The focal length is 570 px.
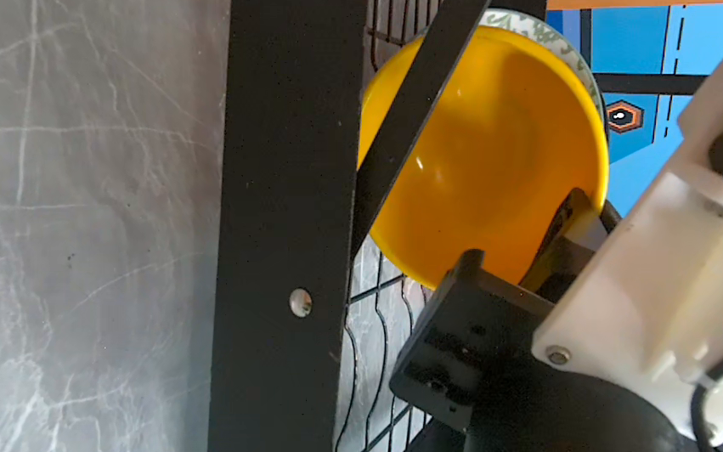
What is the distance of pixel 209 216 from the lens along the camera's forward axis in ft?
0.732

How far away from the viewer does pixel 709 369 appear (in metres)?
0.145

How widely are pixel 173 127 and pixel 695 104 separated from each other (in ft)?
0.521

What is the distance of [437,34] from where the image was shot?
6.43 inches

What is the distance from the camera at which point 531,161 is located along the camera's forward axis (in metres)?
0.258

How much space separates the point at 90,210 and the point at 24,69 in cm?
4.4

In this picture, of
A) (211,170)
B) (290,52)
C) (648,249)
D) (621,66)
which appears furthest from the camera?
(621,66)

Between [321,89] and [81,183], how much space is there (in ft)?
0.257

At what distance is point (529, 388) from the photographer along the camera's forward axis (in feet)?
0.536

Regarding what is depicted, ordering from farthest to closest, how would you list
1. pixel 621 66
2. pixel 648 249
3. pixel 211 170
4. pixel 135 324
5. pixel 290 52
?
pixel 621 66 > pixel 211 170 > pixel 135 324 > pixel 290 52 > pixel 648 249

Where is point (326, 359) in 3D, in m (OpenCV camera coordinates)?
(-0.011, 0.037, 0.173)

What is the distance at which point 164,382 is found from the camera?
0.215m

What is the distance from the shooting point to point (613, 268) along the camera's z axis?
147 mm

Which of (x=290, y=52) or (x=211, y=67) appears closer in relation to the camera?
(x=290, y=52)

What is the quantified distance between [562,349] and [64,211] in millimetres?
147

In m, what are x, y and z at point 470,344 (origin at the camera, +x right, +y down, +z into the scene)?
(0.032, 0.033, 0.174)

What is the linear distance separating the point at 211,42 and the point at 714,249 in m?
0.171

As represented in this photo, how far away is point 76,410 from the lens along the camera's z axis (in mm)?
181

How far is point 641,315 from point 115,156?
0.158 metres

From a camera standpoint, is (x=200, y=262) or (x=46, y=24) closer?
(x=46, y=24)

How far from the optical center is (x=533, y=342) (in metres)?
0.162

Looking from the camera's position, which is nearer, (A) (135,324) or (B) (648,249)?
(B) (648,249)

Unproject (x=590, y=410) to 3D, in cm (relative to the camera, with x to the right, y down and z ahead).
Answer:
(5.8, 4.4, 15.3)
